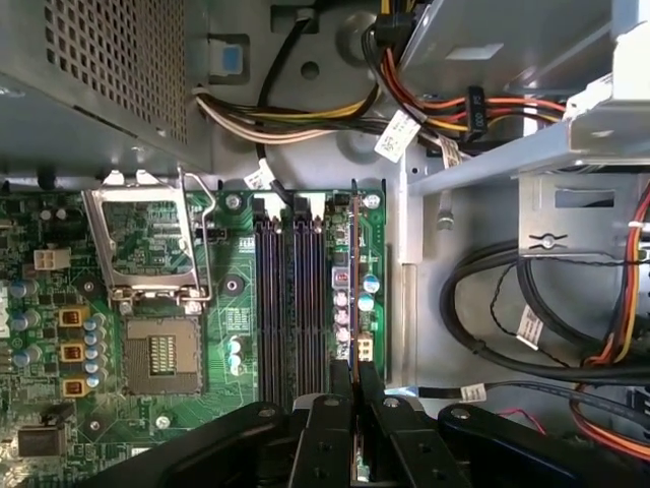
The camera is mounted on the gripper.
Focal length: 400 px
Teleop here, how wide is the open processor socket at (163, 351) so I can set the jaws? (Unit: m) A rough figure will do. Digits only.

0.04

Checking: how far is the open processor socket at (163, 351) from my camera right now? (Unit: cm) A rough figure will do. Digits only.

21

